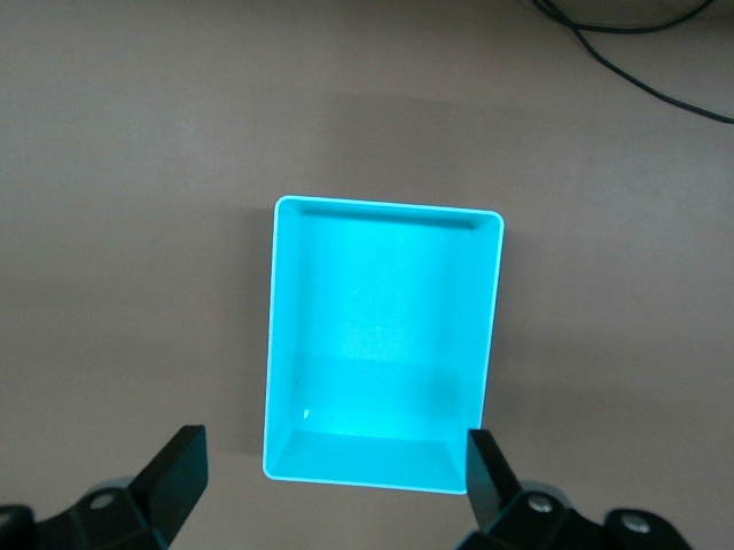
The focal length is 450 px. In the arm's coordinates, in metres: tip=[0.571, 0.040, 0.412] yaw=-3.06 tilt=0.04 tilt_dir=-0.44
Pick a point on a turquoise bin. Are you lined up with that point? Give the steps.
Turquoise bin: at (383, 287)
Spot straight below the gripper: (369, 291)
Error right in the picture ≈ 0.018 m
Error up in the picture ≈ 0.007 m
Picture right, in the arm's axes = (cos(yaw), sin(yaw)) = (cos(-3.06), sin(-3.06)) = (-0.997, -0.082)
Picture up, in the arm's axes = (-sin(yaw), cos(yaw)) = (0.082, -0.997)
Move = error right · picture right + error up · picture up = 0.018 · (-0.997, -0.082) + 0.007 · (0.082, -0.997) = (-0.017, -0.008) m
Target = tip + move = (0.571, 0.040) + (-0.017, -0.008) = (0.554, 0.032) m
Length of the move = √((-0.017)² + (-0.008)²) = 0.019 m
Lined up (within 0.02 m)? 0.019 < 0.02, so yes
